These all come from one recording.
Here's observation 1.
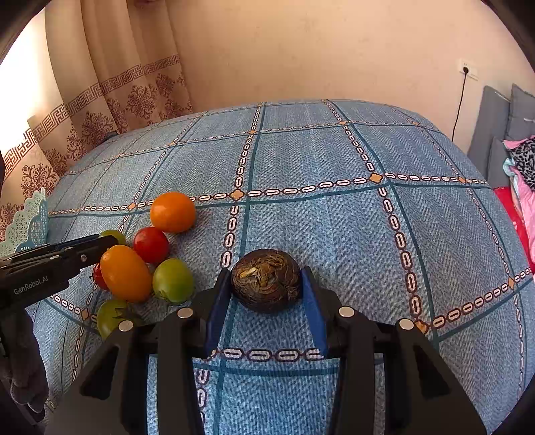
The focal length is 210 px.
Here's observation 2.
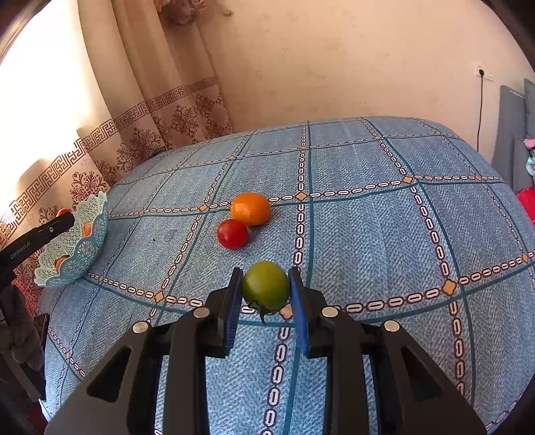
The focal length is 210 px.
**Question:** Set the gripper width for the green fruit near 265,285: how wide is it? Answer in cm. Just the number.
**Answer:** 2.8

